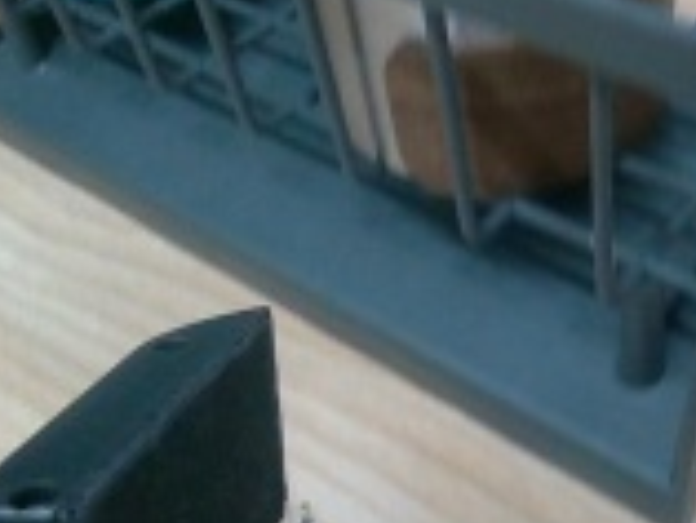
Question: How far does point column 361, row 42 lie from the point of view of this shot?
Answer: around 6.4 in

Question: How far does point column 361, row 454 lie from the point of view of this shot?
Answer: around 7.6 in

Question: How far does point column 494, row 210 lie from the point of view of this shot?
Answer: around 7.5 in

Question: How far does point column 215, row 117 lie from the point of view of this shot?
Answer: around 9.6 in

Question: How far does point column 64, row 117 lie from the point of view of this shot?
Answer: around 10.4 in

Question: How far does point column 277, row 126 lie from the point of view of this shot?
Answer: around 9.2 in

